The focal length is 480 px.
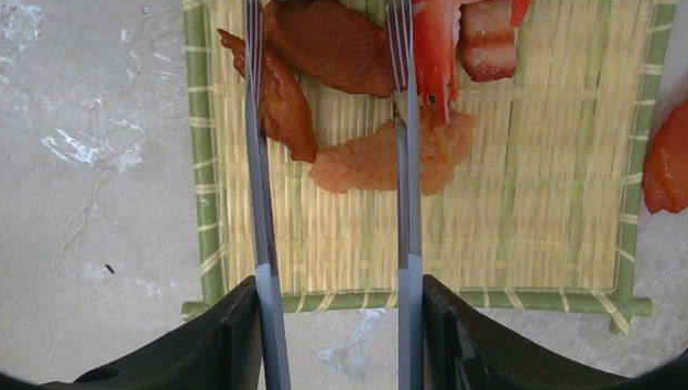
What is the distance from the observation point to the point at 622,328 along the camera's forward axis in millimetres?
260

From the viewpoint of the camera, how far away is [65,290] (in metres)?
0.241

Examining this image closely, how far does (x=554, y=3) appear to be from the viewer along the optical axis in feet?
0.692

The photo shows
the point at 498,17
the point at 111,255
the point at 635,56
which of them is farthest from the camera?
the point at 111,255

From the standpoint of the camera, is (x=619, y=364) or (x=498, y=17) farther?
(x=619, y=364)

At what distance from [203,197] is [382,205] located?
0.274 feet

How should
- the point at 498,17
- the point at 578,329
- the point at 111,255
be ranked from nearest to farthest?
the point at 498,17 < the point at 111,255 < the point at 578,329

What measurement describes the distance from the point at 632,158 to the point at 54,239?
283mm

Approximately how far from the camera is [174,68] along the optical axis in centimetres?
21.8

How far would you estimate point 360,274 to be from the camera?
0.237m

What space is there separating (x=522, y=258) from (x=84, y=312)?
0.226 meters

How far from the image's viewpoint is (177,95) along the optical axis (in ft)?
0.723

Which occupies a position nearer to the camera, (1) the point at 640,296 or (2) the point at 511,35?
(2) the point at 511,35

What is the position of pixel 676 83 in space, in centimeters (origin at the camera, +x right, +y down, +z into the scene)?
(16.0, -5.4, 22.9)

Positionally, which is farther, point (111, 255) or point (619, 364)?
point (619, 364)

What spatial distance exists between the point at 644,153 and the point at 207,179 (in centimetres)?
20.5

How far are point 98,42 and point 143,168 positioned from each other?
58 mm

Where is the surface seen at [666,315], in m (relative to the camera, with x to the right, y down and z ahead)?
(0.181, 0.068, 0.262)

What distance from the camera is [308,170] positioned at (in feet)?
0.734

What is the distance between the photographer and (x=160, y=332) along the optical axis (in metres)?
0.250

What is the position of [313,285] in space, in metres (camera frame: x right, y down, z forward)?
(-0.015, 0.045, 0.234)

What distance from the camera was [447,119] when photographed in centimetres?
19.4

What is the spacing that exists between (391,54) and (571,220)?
12.1 cm
